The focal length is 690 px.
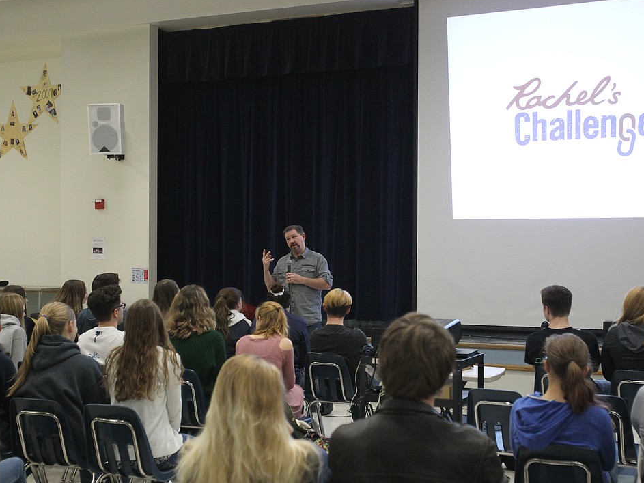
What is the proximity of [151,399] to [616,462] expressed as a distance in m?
1.86

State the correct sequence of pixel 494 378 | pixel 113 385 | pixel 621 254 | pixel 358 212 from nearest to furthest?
pixel 113 385 → pixel 494 378 → pixel 621 254 → pixel 358 212

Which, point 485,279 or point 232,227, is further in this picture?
point 232,227

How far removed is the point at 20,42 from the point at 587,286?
21.3ft

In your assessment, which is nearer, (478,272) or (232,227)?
(478,272)

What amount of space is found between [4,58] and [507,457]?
766 cm

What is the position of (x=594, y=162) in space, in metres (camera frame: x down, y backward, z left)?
(-0.64, -5.51, -2.22)

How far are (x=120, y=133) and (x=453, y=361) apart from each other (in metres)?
6.15

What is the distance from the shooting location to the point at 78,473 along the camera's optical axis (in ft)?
13.6

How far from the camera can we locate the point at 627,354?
346 cm

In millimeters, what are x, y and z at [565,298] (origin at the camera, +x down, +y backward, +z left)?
(311, -3664, -1321)

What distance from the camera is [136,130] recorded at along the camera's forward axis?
285 inches

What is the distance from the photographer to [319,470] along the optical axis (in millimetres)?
1754

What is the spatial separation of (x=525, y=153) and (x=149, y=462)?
4172 mm

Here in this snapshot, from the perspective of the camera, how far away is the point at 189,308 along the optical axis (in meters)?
3.71

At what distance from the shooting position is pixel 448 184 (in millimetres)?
6119

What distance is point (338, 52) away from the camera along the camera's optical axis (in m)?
6.72

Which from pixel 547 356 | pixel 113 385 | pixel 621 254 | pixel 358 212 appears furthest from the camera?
pixel 358 212

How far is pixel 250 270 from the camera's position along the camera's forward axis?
734 cm

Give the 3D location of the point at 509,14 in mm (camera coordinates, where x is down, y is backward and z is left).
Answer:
(-1953, -5841, -1612)

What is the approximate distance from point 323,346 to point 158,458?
153 cm

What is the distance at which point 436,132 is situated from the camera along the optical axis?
6.16 meters
